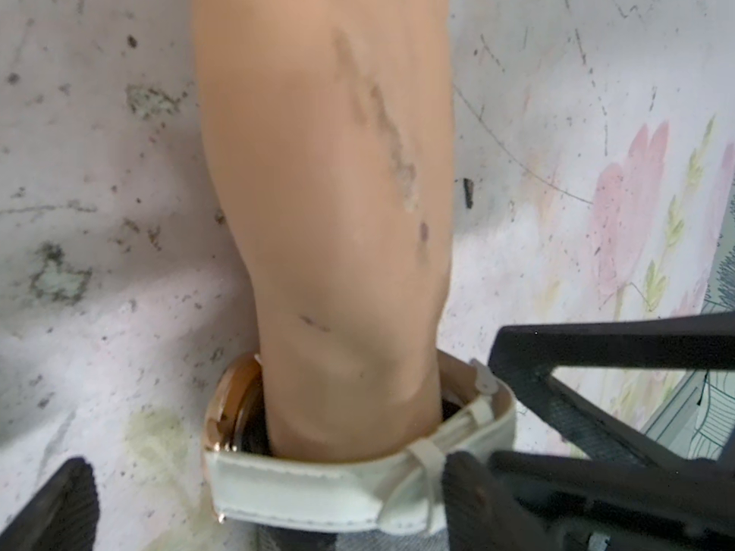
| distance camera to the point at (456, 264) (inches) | 8.1 |
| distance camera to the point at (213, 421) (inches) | 4.6 |
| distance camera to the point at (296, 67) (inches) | 3.0 |
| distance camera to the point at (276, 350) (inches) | 4.2 |
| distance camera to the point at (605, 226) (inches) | 12.3 |
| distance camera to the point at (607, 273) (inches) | 13.1 |
